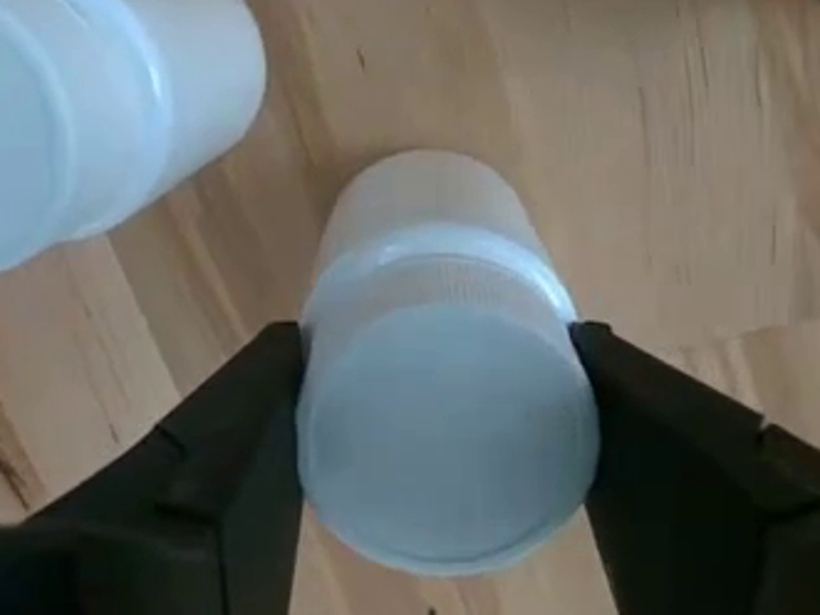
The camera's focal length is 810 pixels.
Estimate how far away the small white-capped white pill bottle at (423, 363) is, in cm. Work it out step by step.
Physical size ≈ 3.0 cm
Opposite edges: (305, 363), (580, 363)
Size in the image = 580 − 305 = 275 px
Depth = focal length × physical size / size in the image = 810 × 3.0 / 275 = 8.8 cm
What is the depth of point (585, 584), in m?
0.177
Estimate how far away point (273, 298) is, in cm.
16.8
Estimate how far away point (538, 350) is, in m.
0.087
